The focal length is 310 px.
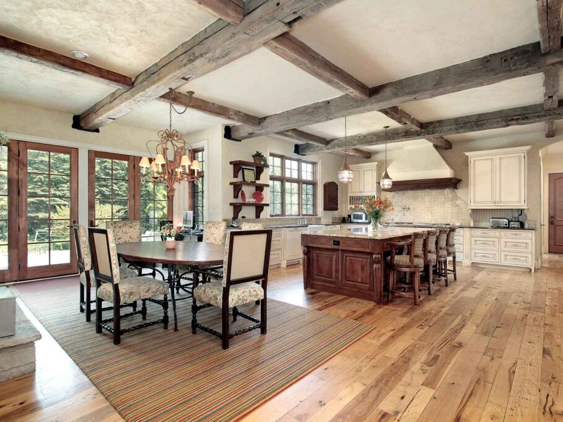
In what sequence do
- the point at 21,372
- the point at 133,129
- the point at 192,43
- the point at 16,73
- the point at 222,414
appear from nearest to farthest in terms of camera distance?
the point at 222,414 < the point at 21,372 < the point at 192,43 < the point at 16,73 < the point at 133,129

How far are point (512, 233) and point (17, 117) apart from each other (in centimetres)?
891

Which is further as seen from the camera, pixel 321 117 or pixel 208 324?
pixel 321 117

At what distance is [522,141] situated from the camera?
6.68m

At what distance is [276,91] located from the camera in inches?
169

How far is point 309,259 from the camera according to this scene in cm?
460

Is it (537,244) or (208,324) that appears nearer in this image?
(208,324)

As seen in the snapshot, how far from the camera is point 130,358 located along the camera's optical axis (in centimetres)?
244

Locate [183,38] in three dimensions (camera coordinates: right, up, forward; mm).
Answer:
(-932, 1644, 2959)

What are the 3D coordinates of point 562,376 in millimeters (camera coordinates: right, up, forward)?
(1993, -1178, 2286)

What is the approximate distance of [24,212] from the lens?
4844 millimetres

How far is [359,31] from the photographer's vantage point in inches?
112

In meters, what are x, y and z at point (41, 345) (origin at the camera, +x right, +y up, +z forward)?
(-2.07, -1.16, 2.64)

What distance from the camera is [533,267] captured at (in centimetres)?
605

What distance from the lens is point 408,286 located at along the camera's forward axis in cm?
437

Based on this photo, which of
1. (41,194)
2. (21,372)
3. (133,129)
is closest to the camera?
(21,372)

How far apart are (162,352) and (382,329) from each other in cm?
206

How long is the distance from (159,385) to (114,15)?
291cm

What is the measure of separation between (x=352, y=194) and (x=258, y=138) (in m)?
3.59

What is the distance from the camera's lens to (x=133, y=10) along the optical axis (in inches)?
99.4

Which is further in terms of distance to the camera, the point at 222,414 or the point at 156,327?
the point at 156,327

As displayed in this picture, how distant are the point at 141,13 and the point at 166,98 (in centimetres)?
164

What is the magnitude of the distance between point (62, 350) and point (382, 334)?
2.81 m
